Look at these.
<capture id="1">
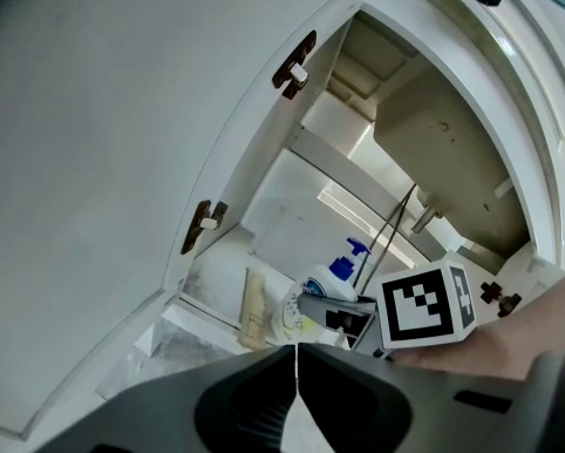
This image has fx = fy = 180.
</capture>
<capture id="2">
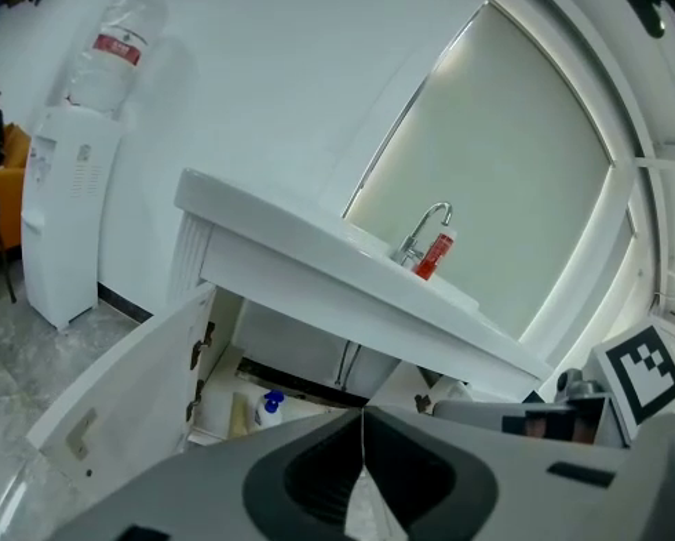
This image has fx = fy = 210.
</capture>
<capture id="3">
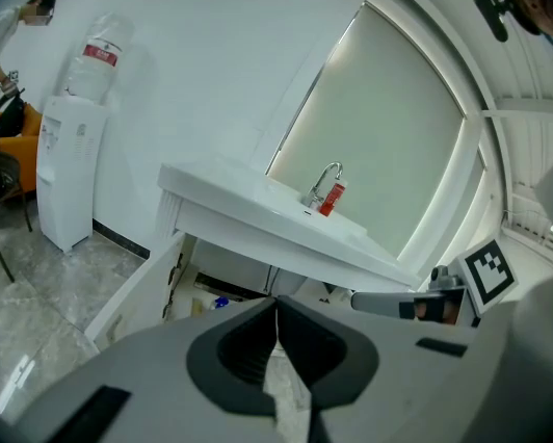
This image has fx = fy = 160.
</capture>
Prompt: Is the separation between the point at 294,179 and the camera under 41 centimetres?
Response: Nope.

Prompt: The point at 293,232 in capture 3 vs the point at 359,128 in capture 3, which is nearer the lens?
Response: point at 293,232 in capture 3

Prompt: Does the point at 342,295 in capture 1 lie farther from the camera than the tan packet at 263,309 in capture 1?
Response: Nope.

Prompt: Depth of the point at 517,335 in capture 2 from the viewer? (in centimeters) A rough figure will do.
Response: 117

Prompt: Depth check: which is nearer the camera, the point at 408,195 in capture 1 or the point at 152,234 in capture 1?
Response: point at 152,234 in capture 1

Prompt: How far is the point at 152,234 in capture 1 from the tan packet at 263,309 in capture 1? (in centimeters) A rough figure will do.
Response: 21

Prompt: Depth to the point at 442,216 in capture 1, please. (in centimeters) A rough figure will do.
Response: 40

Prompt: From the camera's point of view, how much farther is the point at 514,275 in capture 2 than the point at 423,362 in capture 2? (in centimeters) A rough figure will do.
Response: 65

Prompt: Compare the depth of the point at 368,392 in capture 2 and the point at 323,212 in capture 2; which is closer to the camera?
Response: point at 323,212 in capture 2

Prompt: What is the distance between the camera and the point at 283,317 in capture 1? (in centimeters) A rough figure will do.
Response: 25

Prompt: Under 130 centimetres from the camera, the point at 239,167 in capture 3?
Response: Yep.

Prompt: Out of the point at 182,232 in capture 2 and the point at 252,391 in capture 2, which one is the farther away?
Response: point at 252,391 in capture 2

